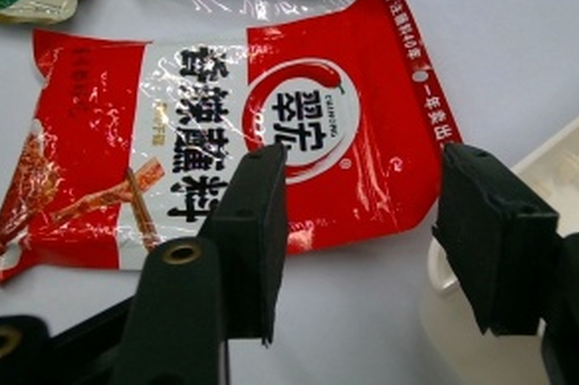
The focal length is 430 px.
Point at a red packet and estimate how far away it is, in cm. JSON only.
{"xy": [322, 86], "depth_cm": 23.9}
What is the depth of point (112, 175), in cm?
20.3
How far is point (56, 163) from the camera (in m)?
0.20
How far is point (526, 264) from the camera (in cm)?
7.3
